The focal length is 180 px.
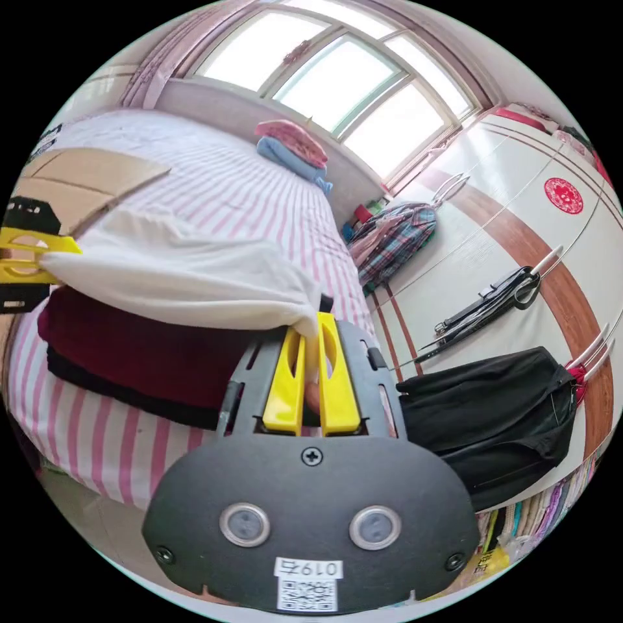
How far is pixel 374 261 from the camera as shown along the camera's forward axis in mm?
2166

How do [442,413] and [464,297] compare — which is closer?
[442,413]

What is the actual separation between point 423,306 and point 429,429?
4.291ft

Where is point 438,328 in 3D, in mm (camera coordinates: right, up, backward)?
(1311, -101, -1614)

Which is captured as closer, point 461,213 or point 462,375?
point 462,375

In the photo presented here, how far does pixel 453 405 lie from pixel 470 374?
277 millimetres

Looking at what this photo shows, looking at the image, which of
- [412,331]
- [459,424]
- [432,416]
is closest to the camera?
[459,424]

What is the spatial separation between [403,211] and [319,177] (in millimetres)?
1185

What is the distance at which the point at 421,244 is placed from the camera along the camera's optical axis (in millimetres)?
1926

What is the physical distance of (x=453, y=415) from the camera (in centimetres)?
97.7

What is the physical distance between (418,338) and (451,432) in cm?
108.8

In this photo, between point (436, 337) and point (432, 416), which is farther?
point (436, 337)

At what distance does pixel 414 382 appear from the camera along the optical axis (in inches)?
57.27

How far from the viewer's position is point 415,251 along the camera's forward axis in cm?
197.2

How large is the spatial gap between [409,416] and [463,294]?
1.316m

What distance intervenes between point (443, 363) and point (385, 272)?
1.293 meters

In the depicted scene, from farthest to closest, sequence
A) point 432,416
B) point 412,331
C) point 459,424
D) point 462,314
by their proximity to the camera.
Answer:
1. point 412,331
2. point 462,314
3. point 432,416
4. point 459,424

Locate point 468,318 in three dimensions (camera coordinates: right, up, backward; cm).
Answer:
(151.5, 0.0, -136.4)

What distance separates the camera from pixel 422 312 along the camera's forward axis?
1.839 m

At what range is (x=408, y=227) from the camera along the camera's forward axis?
6.294ft

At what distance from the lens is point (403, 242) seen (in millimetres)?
1925

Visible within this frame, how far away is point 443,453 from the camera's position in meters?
0.857

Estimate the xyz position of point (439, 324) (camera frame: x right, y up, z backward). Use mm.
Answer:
(1326, -68, -1623)
